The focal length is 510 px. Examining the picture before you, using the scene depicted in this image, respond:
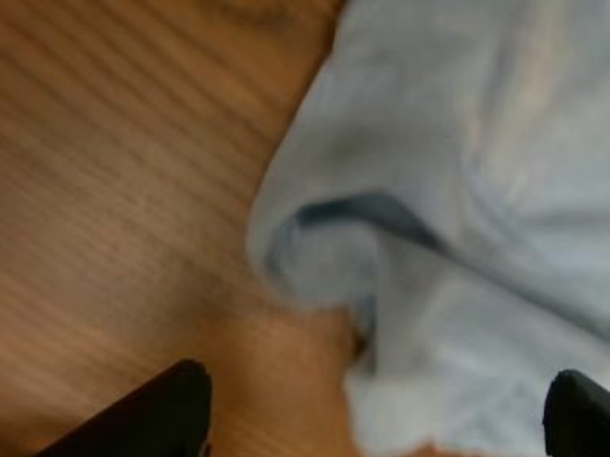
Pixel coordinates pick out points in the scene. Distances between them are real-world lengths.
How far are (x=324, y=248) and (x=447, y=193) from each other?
44mm

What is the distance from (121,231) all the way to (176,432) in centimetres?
9.8

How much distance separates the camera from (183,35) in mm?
144

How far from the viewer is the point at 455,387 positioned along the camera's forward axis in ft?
0.616

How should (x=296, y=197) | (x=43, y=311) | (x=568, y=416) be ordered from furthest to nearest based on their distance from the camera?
(x=43, y=311), (x=296, y=197), (x=568, y=416)

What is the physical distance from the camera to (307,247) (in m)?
0.170

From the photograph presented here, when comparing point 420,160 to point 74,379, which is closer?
point 420,160

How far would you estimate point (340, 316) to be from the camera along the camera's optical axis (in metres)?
0.182

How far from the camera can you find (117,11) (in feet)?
0.470

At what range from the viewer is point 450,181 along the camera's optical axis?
0.514ft

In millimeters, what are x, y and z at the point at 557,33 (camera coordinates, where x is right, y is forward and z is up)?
(72, 136, 56)

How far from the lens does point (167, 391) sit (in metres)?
0.083

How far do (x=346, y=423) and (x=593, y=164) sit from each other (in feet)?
0.437

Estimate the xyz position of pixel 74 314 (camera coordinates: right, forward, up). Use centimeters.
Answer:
(-7.7, 18.6, -2.9)

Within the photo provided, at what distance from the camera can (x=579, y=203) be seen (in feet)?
0.514

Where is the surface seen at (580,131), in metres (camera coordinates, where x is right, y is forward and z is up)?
(0.086, 0.147, 0.030)

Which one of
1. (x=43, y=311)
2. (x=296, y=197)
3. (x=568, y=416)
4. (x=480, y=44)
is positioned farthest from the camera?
(x=43, y=311)

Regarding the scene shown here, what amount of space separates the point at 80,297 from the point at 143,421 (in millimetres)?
120

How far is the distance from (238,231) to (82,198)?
0.156 ft

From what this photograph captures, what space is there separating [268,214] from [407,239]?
4.6 cm

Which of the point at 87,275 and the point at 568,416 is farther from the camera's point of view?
the point at 87,275

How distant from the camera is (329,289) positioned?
0.176 meters
